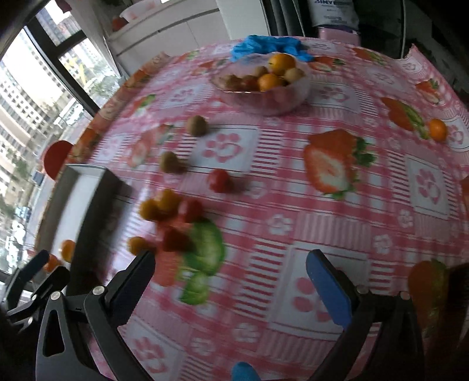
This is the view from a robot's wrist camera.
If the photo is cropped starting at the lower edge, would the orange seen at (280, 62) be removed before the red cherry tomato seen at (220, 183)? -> no
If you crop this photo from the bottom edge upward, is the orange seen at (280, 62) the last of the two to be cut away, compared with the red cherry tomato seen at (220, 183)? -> yes
